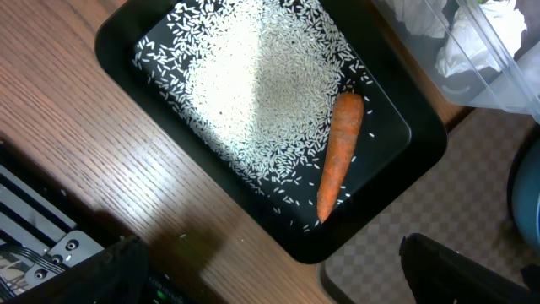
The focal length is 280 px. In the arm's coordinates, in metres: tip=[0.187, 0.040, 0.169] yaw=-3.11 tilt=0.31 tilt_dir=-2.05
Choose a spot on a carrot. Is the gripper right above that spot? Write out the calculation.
Carrot: at (348, 115)
Spot straight below the gripper: (242, 153)
Error right in the picture ≈ 0.093 m
Error up in the picture ≈ 0.039 m
Picture right, in the arm's axes = (cos(yaw), sin(yaw)) = (cos(-3.11), sin(-3.11)) = (-1.000, -0.032)
Picture up, in the arm's axes = (-sin(yaw), cos(yaw)) = (0.032, -1.000)
Move = error right * picture right + error up * picture up = 0.093 * (-1.000, -0.032) + 0.039 * (0.032, -1.000) = (-0.092, -0.042) m
Goal = tip + move = (0.187, 0.040) + (-0.092, -0.042) = (0.095, -0.002) m
Length of the move = sqrt((-0.092)^2 + (-0.042)^2) = 0.101 m
Lined up (within 0.02 m)? 0.101 >= 0.02, so no
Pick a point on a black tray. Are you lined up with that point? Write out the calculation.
Black tray: at (398, 154)
Spot straight below the gripper: (242, 153)
Error right in the picture ≈ 0.165 m
Error up in the picture ≈ -0.003 m
Picture right, in the arm's axes = (cos(yaw), sin(yaw)) = (cos(-3.11), sin(-3.11)) = (-1.000, -0.032)
Picture up, in the arm's axes = (-sin(yaw), cos(yaw)) = (0.032, -1.000)
Move = error right * picture right + error up * picture up = 0.165 * (-1.000, -0.032) + (-0.003) * (0.032, -1.000) = (-0.165, -0.002) m
Goal = tip + move = (0.187, 0.040) + (-0.165, -0.002) = (0.022, 0.038) m
Length of the move = sqrt((-0.165)^2 + (-0.002)^2) = 0.165 m
Lined up (within 0.02 m)? 0.165 >= 0.02, so no
